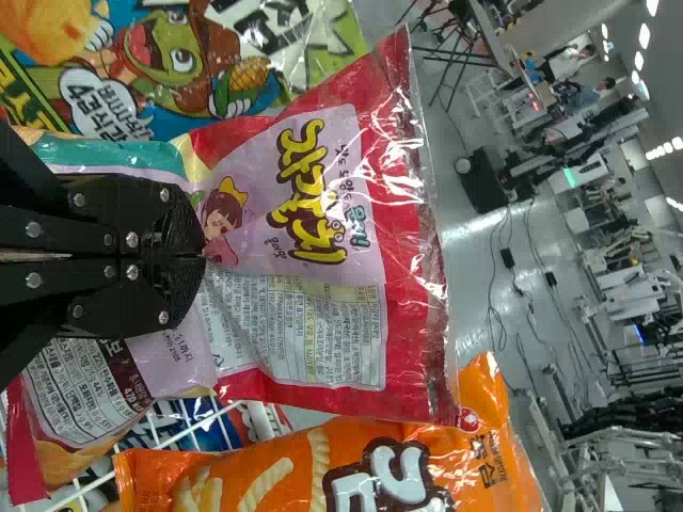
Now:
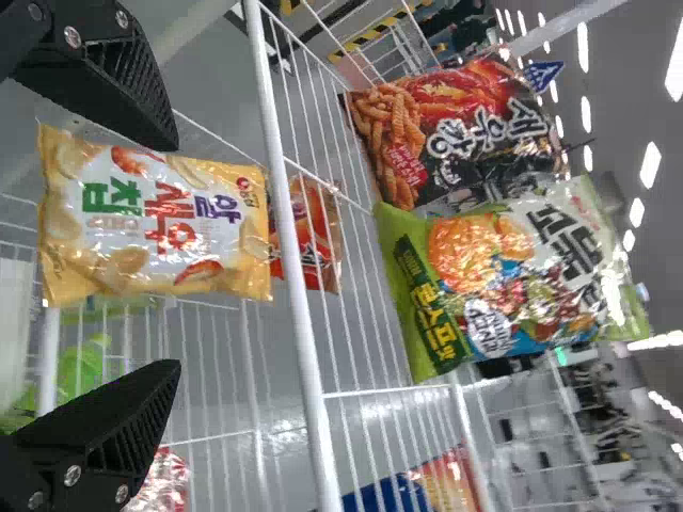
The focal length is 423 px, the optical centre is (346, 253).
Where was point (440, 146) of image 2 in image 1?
out of view
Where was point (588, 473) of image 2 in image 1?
[595, 282]
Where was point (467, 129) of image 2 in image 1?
out of view
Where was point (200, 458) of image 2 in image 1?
out of view
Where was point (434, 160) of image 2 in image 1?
out of view
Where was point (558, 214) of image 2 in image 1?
out of view
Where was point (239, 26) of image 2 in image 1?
out of view
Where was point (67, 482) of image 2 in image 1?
on the gripper
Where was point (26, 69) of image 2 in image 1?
on the gripper
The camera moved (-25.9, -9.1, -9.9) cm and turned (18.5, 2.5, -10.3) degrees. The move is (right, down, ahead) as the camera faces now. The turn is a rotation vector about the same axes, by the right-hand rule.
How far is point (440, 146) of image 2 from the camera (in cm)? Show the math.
Same point in image 1: out of view, so can't triangulate
Depth by eye ≈ 41.7 cm
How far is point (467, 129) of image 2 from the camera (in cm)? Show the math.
Same point in image 1: out of view, so can't triangulate
Depth by eye ≈ 42.1 cm
